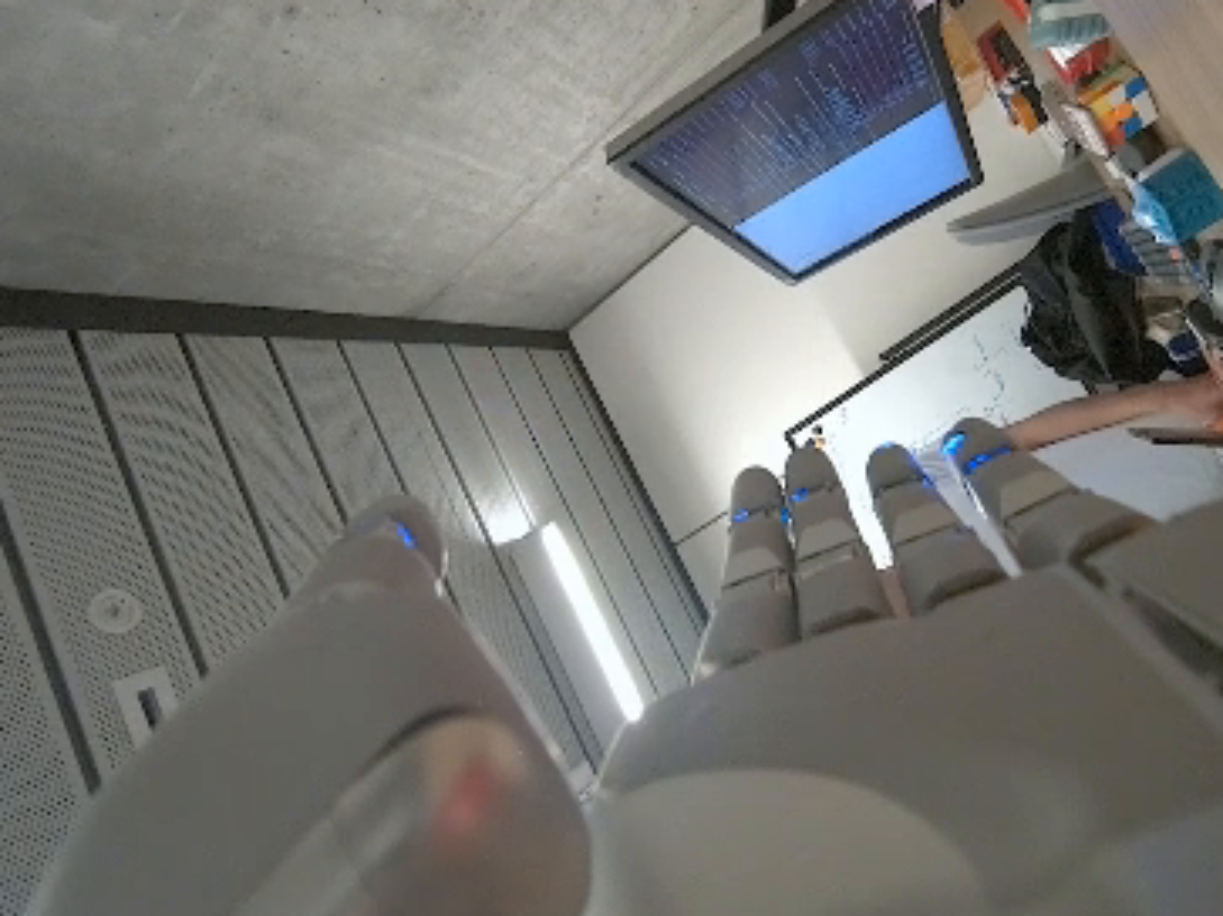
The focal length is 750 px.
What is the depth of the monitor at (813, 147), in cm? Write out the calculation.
True size ≈ 36.8 cm
Edges: (701, 227), (946, 54)
Size in pixels = √((946 − 701)² + (227 − 54)²) = 300 px
Distance = focal length × true size / size in pixels = 750 × 36.8 / 300 = 92.0 cm
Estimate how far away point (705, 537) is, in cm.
272.6
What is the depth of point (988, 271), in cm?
231.0
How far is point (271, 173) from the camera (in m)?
1.482
